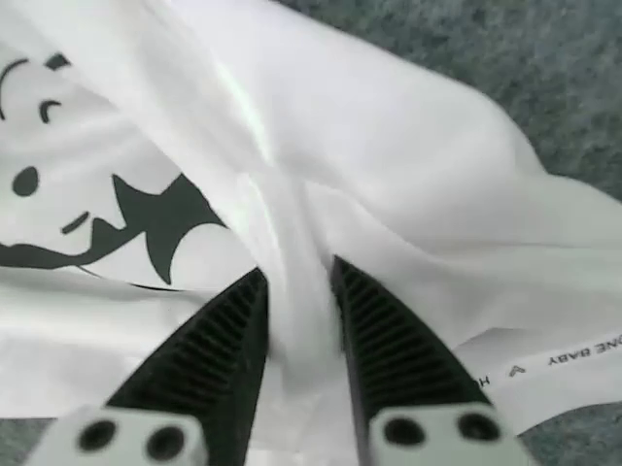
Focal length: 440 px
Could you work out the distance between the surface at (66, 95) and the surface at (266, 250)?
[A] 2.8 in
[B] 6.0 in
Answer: A
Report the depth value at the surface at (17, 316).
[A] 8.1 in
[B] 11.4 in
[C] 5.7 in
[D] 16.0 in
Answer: C
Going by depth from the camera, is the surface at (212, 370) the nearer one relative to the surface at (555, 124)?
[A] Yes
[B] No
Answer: A
